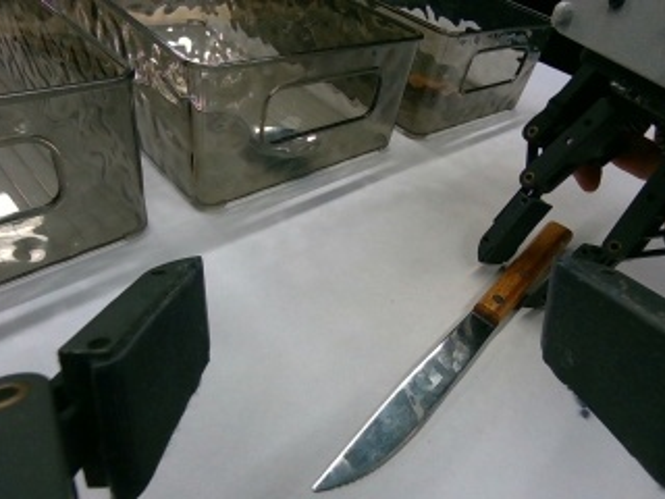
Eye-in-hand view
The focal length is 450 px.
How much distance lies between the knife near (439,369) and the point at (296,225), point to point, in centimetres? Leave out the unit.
10.3
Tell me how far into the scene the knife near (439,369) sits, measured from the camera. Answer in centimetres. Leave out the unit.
18.5
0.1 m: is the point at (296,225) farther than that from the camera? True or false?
True.
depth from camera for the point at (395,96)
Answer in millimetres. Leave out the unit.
281
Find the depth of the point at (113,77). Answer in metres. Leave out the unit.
0.163
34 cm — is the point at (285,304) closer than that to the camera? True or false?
True.
